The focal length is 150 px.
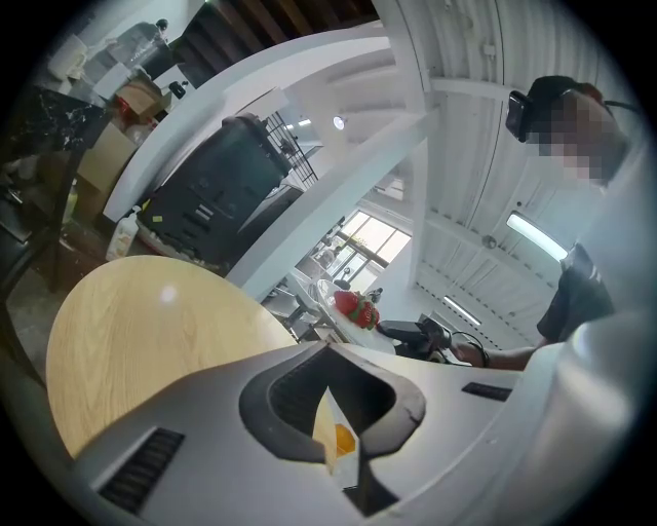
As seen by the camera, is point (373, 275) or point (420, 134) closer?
point (420, 134)

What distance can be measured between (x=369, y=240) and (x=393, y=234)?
96.5cm

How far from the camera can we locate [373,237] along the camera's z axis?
5.83 metres

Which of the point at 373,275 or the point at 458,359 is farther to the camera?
the point at 373,275

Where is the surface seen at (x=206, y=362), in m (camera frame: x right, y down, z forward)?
(-0.205, 0.167, 0.195)

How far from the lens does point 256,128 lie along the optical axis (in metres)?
0.66

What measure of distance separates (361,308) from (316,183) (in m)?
0.97

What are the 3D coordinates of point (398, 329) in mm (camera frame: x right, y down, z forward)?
(114, 107, 229)

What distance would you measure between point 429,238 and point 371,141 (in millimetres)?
2442

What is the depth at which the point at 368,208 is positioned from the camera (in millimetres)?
6372

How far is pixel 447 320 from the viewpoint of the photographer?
4.20 meters

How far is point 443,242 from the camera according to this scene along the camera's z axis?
2.46 meters

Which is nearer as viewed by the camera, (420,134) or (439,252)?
(420,134)

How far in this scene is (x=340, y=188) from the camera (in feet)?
2.81

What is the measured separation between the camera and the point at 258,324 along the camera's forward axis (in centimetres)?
41.4

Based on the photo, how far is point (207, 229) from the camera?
2.643ft

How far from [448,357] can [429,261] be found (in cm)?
385.4

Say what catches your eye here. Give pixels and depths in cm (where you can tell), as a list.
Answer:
- table [133, 329]
- plate [331, 302]: 20.1 cm
